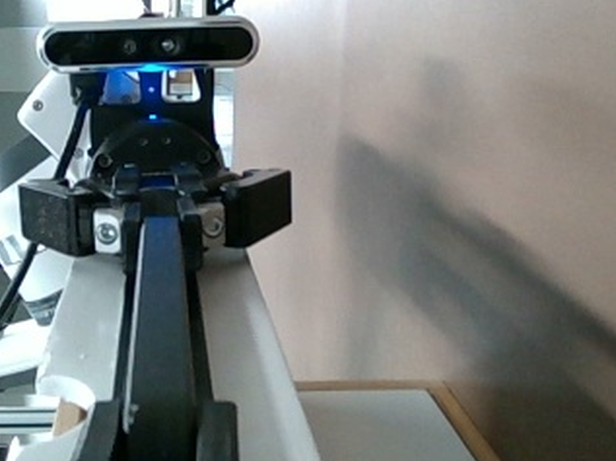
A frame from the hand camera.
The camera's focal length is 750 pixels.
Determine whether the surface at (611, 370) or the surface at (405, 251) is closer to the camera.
the surface at (611, 370)

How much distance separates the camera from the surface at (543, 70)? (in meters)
roughly 0.32m

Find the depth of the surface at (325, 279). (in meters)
roughly 0.70m

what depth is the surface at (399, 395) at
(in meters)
roughly 0.40m

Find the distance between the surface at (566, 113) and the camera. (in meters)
roughly 0.30m

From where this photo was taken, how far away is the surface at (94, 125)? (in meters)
roughly 0.35m

